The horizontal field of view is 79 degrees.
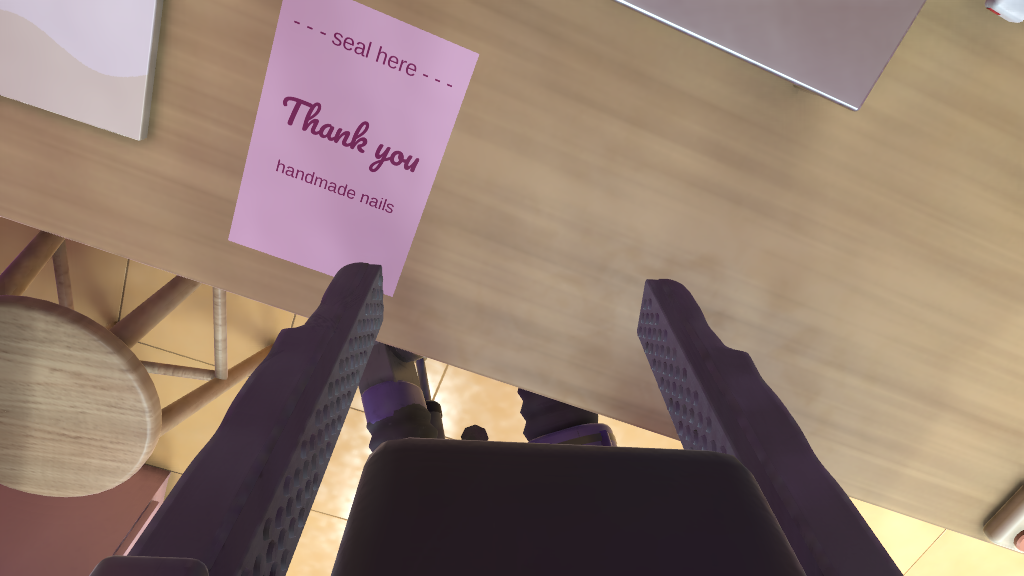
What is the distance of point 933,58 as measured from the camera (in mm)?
326

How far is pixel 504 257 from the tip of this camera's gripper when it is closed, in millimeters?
201

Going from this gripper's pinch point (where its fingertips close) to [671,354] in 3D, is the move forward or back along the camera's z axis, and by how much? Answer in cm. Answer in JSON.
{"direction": "back", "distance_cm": 3.2}

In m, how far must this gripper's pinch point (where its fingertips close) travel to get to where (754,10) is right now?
0.185

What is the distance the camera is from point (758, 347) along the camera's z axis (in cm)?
39.8

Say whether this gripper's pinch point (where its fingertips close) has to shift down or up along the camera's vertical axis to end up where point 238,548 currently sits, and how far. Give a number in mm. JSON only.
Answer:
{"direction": "down", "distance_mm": 30}

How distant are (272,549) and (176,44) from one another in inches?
12.36

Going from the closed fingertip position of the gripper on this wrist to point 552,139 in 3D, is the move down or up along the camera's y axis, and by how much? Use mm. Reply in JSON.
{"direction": "up", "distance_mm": 85}

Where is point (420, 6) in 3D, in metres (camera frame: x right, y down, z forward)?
(-0.046, -0.142, 0.311)

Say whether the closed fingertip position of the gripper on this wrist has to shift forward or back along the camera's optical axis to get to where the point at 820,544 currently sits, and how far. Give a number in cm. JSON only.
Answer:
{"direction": "back", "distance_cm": 8.5}

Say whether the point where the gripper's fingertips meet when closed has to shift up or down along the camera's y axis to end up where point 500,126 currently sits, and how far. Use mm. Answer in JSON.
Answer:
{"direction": "up", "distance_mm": 91}

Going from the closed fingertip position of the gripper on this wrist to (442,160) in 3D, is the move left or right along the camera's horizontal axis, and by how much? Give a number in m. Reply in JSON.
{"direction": "left", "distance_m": 0.039}

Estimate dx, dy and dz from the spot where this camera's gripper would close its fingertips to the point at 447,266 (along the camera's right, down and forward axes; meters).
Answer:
(-0.039, -0.016, 0.202)

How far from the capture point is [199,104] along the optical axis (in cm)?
32.9

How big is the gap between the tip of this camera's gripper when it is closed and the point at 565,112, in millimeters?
194

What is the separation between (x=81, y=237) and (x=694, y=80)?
358 millimetres

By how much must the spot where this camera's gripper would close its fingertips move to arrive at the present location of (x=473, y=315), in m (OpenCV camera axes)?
(-0.024, 0.014, 0.216)

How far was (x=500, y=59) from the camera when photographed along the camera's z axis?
1.057 feet

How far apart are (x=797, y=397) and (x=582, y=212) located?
19.9 cm

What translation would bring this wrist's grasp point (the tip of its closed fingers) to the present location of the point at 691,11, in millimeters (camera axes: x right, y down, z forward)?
(76, -121, 94)
